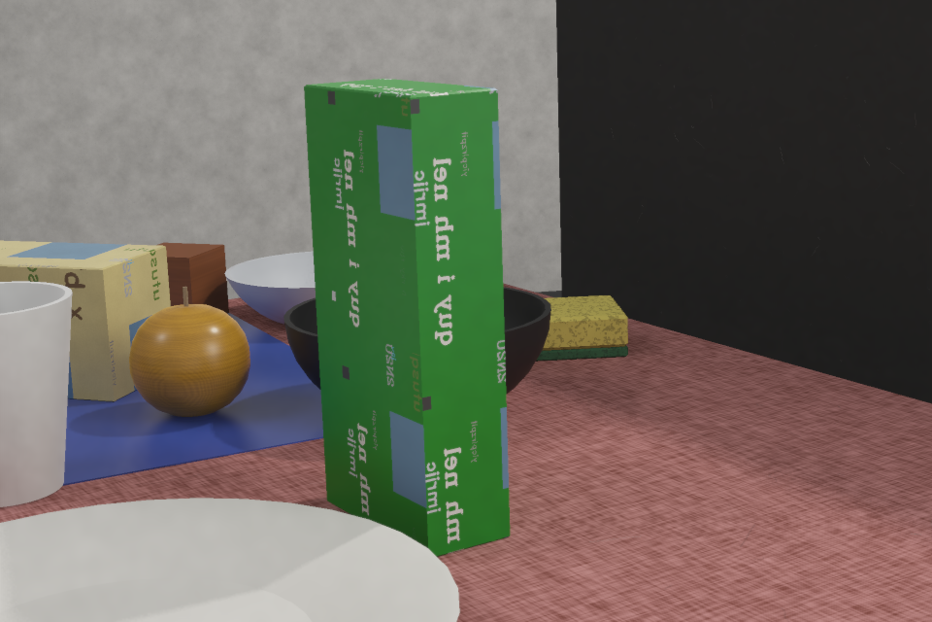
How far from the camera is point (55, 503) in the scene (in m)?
0.677

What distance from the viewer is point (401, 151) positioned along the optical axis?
57.0 centimetres

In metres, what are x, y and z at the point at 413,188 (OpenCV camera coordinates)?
(-0.020, -0.045, 0.567)

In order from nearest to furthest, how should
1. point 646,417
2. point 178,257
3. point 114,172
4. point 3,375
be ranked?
point 3,375, point 646,417, point 178,257, point 114,172

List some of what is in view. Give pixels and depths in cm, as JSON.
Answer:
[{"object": "box", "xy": [411, 306], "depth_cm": 58.2}]

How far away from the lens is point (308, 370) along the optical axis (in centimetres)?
76.4

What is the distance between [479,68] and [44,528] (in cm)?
364.5

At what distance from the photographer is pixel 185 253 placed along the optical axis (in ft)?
3.285

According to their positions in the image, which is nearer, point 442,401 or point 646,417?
point 442,401

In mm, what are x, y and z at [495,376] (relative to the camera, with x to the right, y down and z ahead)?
(12, 26, 602)

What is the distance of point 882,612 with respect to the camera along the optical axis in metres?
0.539

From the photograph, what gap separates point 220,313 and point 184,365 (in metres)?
0.039

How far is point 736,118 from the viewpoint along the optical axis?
1.048 m

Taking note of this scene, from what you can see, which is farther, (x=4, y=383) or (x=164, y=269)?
(x=164, y=269)

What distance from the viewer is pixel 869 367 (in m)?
0.977

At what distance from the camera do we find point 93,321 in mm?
823

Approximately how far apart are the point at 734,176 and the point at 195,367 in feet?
1.467

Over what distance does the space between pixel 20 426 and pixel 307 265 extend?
0.410 metres
